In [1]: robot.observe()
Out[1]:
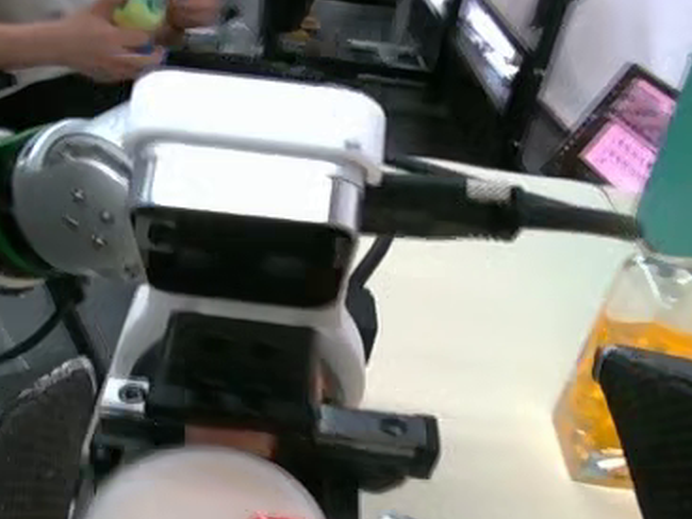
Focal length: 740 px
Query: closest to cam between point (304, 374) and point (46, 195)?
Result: It's point (304, 374).
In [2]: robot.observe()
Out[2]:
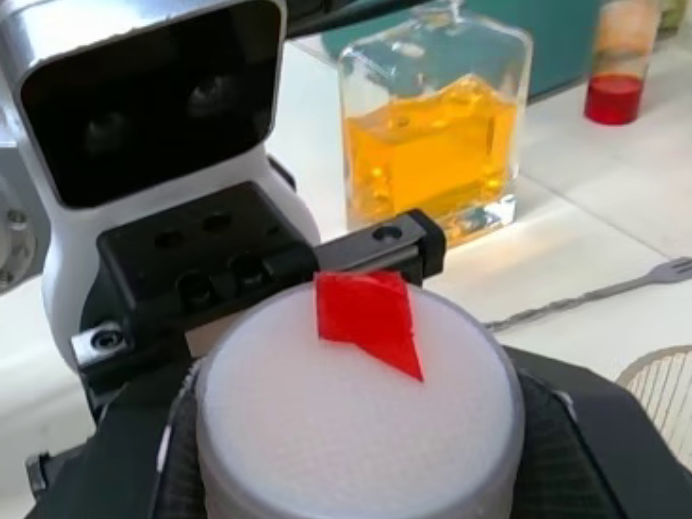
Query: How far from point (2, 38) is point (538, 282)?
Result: Around 14.2 inches.
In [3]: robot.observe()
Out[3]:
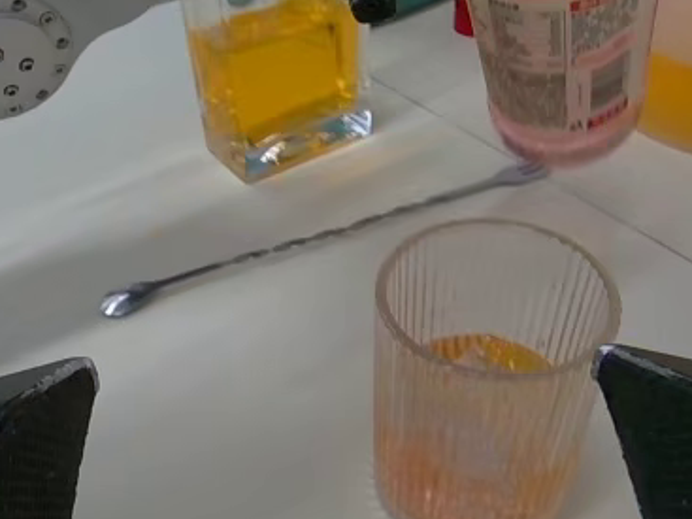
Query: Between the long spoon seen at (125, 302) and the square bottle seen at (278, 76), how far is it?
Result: Approximately 5.8 inches.
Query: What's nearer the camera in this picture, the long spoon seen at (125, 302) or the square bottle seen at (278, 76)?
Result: Should be the long spoon.
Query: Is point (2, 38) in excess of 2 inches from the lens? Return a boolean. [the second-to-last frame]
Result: true
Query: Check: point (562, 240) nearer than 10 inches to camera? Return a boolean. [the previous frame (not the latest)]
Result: false
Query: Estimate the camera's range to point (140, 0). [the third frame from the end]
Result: It's about 39.2 inches away.
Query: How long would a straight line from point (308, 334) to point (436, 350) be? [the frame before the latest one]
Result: roughly 0.6 inches
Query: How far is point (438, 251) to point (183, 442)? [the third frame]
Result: The distance is about 5.0 inches.
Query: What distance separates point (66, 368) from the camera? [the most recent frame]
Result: Depth: 3.5 inches.
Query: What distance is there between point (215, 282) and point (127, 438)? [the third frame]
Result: They're about 3.8 inches apart.
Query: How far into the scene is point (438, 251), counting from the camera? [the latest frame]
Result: Estimated at 9.3 inches.
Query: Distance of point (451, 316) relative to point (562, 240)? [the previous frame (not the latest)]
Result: That's roughly 15.1 inches.
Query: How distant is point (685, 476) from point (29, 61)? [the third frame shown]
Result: Straight line: 9.7 inches.
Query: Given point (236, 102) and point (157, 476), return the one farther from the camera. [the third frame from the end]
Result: Point (236, 102) is the more distant one.
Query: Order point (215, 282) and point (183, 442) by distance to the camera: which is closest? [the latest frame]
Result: Point (183, 442) sits closer.
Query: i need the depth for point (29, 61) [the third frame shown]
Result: It's roughly 10.1 inches from the lens.
